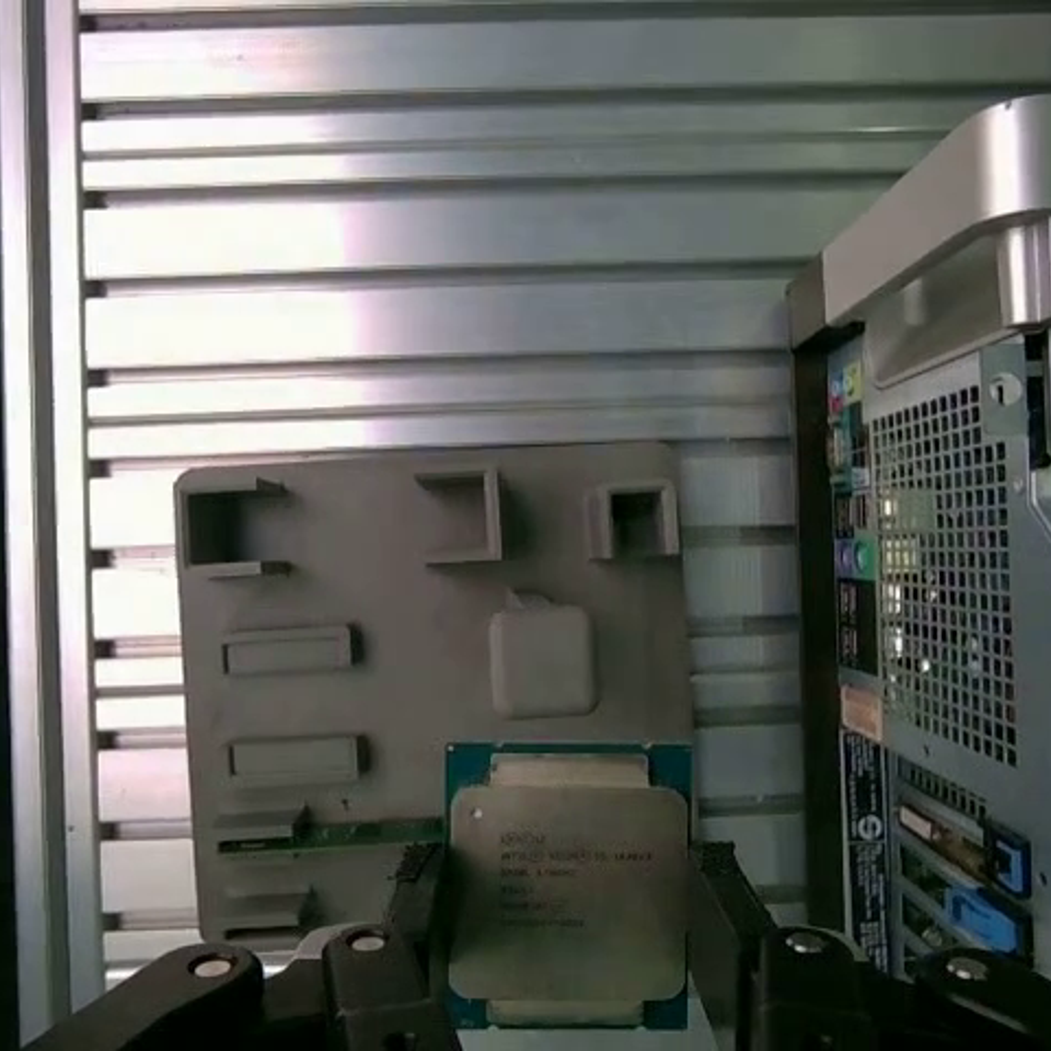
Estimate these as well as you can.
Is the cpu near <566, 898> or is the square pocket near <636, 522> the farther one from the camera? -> Looks like the square pocket.
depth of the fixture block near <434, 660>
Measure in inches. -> Its depth is about 15 in.
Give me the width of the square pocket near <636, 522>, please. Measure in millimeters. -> 35 mm, roughly.
